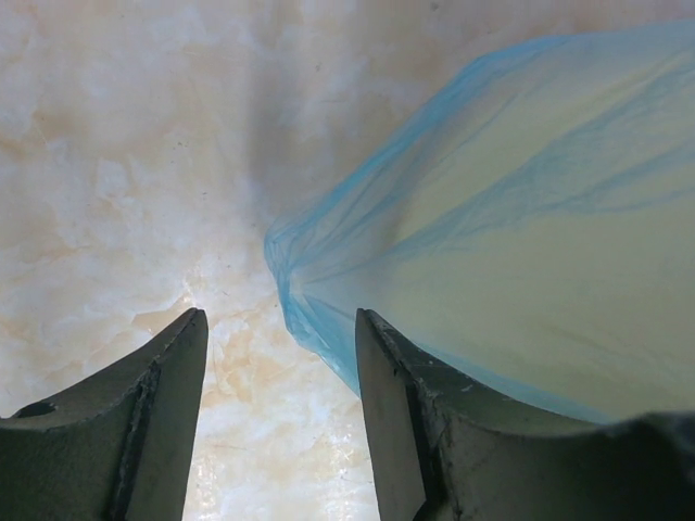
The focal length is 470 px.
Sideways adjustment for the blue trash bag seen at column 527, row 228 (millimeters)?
Right: 140 mm
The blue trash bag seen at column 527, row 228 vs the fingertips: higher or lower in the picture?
Higher
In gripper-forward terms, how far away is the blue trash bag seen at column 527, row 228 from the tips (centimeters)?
10.3 cm
